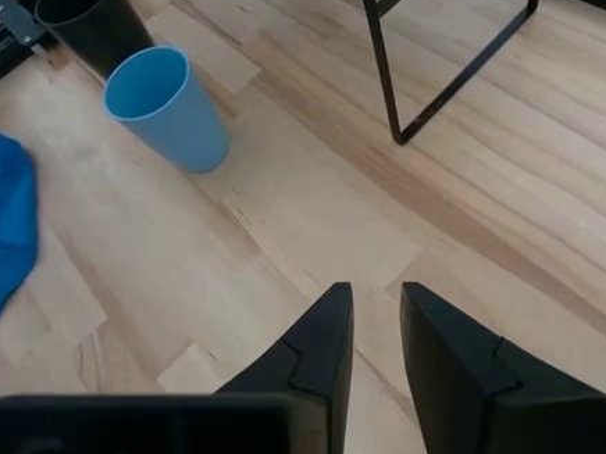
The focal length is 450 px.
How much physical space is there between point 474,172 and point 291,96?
0.20 meters

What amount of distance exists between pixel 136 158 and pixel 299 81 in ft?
0.63

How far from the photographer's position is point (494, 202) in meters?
0.36

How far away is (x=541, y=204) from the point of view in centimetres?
34.8

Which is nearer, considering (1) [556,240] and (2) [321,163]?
(1) [556,240]

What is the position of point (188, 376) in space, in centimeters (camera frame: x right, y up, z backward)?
(-9.1, -12.0, -37.3)

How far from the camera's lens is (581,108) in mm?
372

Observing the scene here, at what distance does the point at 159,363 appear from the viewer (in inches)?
15.19

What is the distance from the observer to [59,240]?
18.75 inches

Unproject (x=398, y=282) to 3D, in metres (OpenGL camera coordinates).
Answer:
(0.076, -0.044, -0.355)

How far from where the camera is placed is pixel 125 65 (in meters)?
0.40

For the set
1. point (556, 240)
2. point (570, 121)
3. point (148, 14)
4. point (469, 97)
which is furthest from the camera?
point (148, 14)

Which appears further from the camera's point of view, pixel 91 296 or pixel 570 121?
pixel 91 296

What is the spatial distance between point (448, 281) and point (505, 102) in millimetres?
180

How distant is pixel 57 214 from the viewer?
0.49 meters

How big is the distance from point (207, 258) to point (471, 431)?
37.0 centimetres

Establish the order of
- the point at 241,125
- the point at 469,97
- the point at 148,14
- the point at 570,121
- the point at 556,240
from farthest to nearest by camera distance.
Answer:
1. the point at 148,14
2. the point at 241,125
3. the point at 469,97
4. the point at 570,121
5. the point at 556,240

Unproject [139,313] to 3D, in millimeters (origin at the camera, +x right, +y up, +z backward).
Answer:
(-142, -76, -412)

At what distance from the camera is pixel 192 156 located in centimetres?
43.0

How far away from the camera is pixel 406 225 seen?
1.227 ft

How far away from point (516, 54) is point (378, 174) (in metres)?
0.18

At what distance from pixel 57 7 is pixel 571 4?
0.50 metres

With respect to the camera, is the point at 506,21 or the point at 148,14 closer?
the point at 506,21
